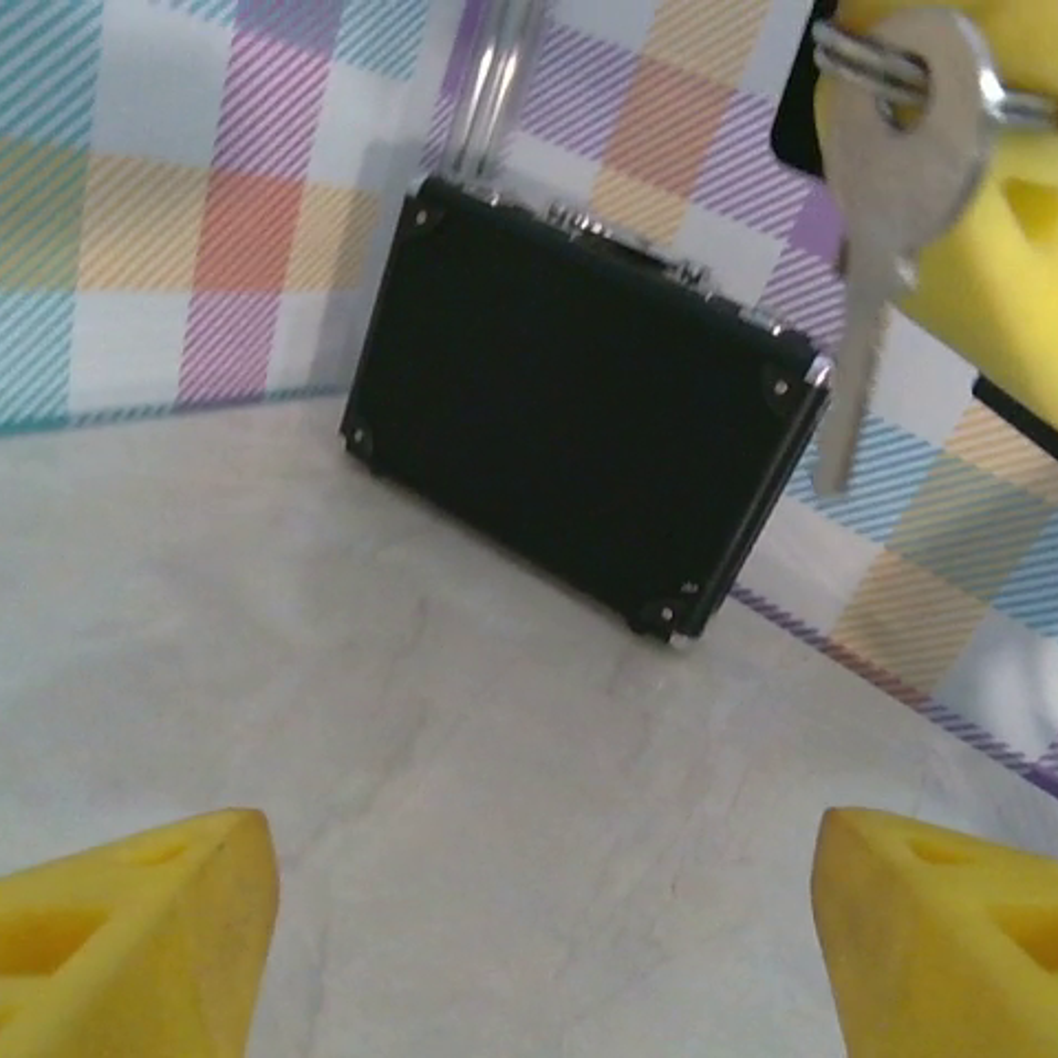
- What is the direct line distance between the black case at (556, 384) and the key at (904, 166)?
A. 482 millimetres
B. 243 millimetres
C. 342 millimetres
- A
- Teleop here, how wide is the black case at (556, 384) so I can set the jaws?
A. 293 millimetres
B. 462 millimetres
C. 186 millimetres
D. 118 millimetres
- A
